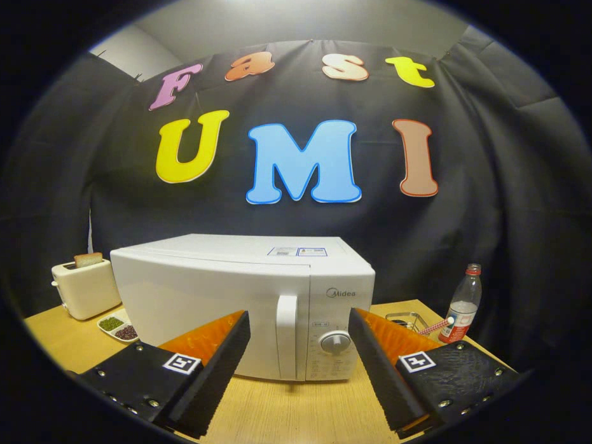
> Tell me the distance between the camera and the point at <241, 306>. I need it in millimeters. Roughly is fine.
213 mm from the camera.
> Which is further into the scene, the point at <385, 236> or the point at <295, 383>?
The farther one is the point at <385, 236>.
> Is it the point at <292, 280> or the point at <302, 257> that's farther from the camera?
The point at <302, 257> sits farther back.
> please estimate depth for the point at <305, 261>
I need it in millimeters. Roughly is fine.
That's 242 mm.
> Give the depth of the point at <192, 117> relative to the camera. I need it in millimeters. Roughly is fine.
It's roughly 659 mm from the lens.
